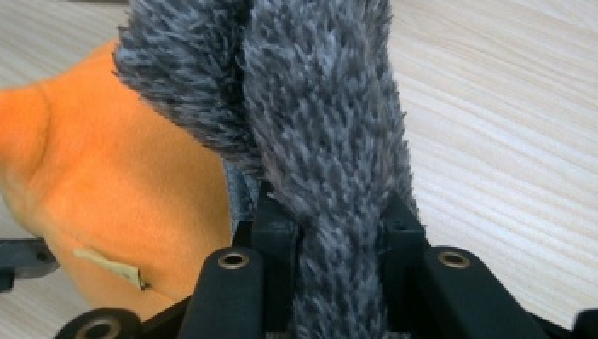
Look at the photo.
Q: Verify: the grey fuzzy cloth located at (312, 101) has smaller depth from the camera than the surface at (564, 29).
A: Yes
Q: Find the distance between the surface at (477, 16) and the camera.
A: 26.9cm
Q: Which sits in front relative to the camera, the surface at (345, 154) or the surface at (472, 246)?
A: The surface at (345, 154)
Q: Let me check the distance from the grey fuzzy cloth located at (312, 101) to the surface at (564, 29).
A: 28.3cm
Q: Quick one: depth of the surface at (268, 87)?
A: 7.4cm
